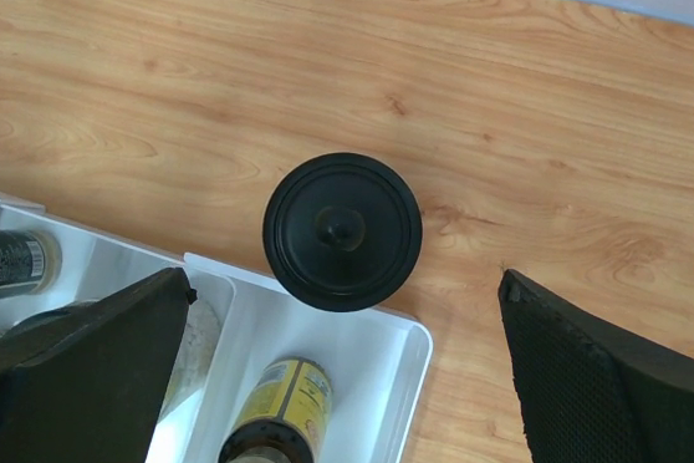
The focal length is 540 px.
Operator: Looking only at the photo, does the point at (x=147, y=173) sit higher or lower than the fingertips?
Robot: In the photo, the point at (x=147, y=173) appears higher than the fingertips.
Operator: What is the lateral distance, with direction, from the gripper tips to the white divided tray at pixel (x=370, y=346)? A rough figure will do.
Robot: Probably 12 mm to the right.
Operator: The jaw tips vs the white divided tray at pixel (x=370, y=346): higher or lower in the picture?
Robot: In the picture, the jaw tips appear higher than the white divided tray at pixel (x=370, y=346).
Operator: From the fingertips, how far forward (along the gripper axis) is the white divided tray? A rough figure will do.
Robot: Still 58 mm.
